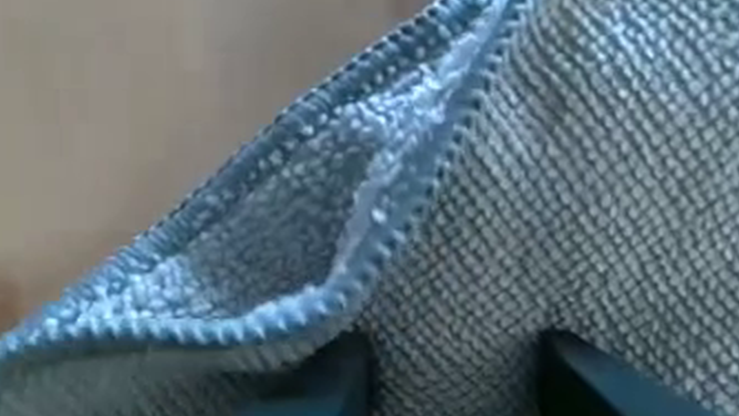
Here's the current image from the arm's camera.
How much higher or lower than the tool line is the towel near [450, 319], as seen by the wrist camera (cm)? Just the number. Count up as positive. 0.9
How far away does the towel near [450, 319] sit from the point where this was shot (cm)? Just the number. 10.2
What left-right shift would put the TCP in line with the towel near [450, 319] (cm)? Just the number. Use signs: + is right. -0.2
